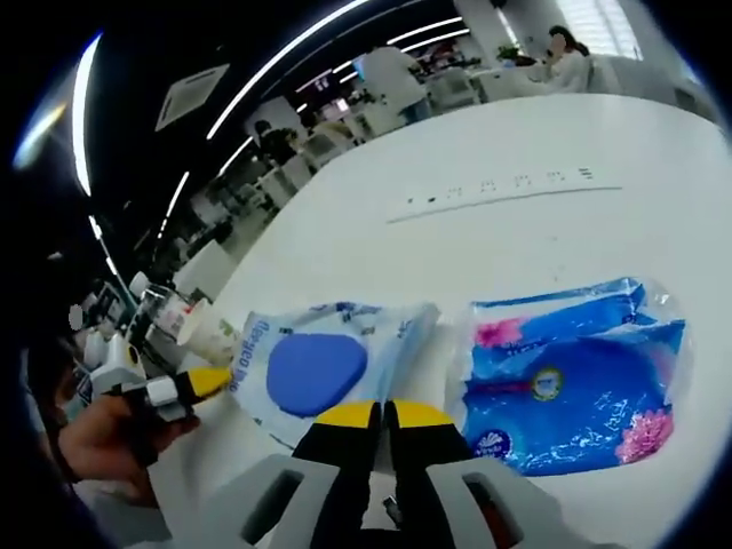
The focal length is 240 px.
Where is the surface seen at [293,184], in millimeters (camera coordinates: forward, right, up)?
(2965, -1132, 1369)

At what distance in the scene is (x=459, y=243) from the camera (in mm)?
212

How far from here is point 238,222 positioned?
4.103 meters

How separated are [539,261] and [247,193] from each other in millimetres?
4560

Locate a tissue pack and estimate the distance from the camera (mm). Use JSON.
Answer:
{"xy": [572, 383], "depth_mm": 84}

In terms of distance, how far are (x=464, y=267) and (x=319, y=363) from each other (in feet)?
0.464

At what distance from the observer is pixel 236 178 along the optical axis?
393.1 cm

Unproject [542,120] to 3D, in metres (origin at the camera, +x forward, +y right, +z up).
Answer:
(0.307, 0.326, 0.323)

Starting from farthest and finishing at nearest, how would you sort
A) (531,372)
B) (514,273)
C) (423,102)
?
(423,102) → (514,273) → (531,372)

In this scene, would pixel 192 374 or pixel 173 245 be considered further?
pixel 173 245

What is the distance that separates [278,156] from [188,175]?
2.693 m

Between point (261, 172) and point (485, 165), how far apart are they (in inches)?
191.92

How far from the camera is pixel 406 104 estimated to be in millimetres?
1945

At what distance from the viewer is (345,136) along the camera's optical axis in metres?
2.513

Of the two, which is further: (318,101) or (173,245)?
(173,245)

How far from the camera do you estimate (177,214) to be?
3547mm

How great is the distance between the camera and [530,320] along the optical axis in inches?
4.91

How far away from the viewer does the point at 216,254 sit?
1.565 m
